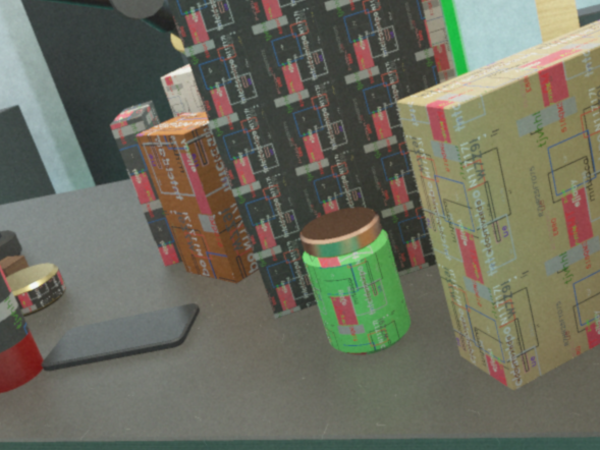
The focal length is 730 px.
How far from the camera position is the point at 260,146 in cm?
62.6

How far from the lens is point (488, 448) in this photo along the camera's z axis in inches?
18.09

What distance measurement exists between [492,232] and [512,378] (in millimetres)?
103

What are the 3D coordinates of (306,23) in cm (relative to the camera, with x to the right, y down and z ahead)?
(0.5, -16.6, 60.1)

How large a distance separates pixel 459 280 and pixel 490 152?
97 mm

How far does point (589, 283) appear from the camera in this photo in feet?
1.613

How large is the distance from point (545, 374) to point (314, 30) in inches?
12.59

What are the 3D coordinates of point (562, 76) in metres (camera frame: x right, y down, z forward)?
(0.158, -0.089, 0.446)

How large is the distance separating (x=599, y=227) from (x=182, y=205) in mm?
441

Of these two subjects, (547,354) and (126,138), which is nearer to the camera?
(547,354)

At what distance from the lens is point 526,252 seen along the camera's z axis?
46.5cm

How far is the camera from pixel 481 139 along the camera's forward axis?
434 millimetres

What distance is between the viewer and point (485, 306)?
1.562 ft

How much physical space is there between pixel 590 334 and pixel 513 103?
0.569ft

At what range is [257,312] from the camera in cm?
70.3

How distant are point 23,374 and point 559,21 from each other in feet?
5.896

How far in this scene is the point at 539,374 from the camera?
0.492 meters

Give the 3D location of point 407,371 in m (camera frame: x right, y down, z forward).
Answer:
(0.079, 0.107, 0.542)

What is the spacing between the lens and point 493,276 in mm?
460
